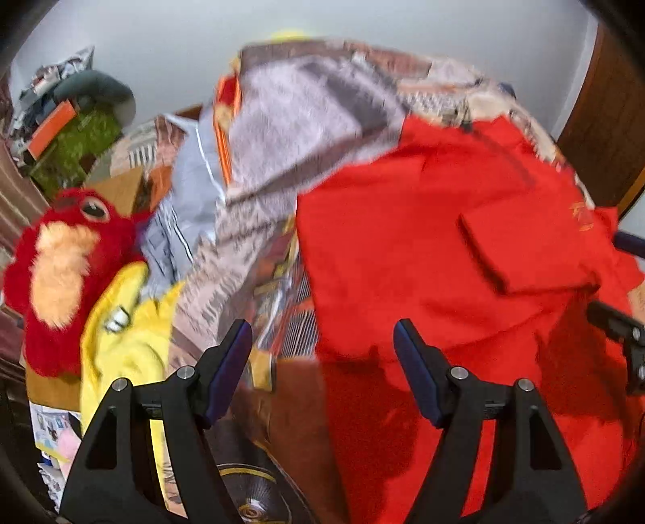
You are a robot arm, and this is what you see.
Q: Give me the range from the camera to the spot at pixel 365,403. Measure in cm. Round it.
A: Around 17 cm
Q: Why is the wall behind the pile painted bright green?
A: It isn't green; it's a pale greyish white.
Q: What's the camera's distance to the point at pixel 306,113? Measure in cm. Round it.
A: Around 28 cm
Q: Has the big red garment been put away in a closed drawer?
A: No, it is spread out on top of a pile of fabrics.
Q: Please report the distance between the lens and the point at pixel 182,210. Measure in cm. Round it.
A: Around 27 cm
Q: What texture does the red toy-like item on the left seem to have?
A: Fluffy and furry
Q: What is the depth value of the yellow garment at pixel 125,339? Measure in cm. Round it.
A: Around 18 cm
